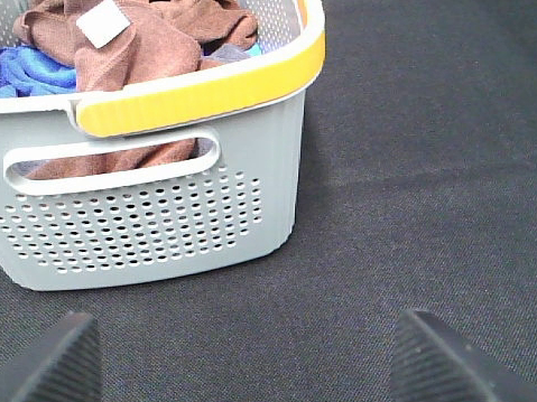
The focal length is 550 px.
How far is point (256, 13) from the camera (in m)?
0.54
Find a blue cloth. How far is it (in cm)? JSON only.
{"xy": [27, 72], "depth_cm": 48.0}
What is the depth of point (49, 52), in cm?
48.1
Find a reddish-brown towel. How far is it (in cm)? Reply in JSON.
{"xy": [119, 29], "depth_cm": 45.0}
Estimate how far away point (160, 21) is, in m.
0.48
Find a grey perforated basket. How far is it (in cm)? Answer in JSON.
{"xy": [146, 213], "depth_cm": 35.9}
